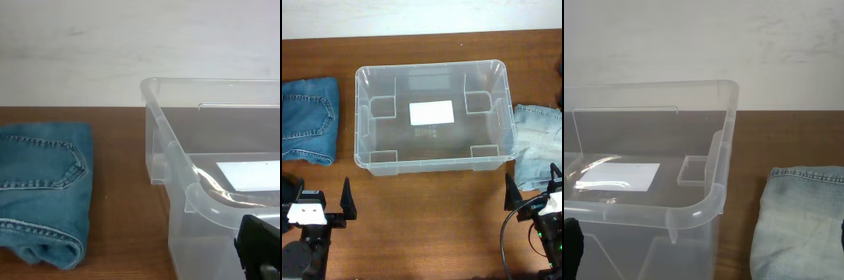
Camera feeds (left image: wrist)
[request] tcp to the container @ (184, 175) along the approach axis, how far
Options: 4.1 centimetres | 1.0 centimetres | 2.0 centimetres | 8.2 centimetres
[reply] 8.2 centimetres
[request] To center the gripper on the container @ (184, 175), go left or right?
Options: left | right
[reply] right
